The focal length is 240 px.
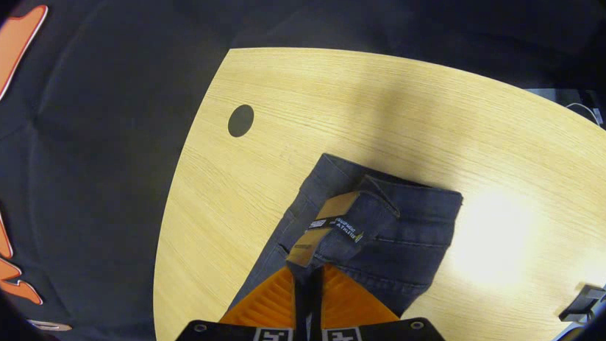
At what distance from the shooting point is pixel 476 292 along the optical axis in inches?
5.91

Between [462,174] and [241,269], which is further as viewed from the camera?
[241,269]

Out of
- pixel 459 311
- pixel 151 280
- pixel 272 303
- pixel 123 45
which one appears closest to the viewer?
pixel 272 303

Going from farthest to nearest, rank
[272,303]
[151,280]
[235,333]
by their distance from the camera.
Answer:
[151,280], [272,303], [235,333]

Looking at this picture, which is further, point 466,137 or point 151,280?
point 151,280

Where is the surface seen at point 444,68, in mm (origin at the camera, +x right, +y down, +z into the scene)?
(158, -127, 205)

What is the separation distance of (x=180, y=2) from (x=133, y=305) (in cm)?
80.5

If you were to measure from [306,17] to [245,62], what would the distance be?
0.245 metres

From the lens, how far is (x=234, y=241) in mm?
309

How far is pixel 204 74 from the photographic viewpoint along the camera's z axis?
39.2 cm

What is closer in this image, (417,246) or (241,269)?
(417,246)

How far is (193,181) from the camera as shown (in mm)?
379

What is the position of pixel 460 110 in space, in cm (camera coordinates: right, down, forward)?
(15.9, -6.8, 19.3)

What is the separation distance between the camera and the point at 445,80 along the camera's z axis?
204mm

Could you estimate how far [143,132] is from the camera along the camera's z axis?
33.0cm

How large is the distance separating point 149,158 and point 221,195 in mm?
170

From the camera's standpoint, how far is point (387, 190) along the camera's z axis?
0.213 metres

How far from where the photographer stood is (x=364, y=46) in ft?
1.874

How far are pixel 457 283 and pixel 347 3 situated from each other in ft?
2.150

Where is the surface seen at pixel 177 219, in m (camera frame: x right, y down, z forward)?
(-0.237, 0.105, 0.392)

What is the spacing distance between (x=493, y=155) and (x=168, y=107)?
1.549 ft

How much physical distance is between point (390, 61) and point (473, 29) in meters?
0.586

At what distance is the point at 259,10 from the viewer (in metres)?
0.384
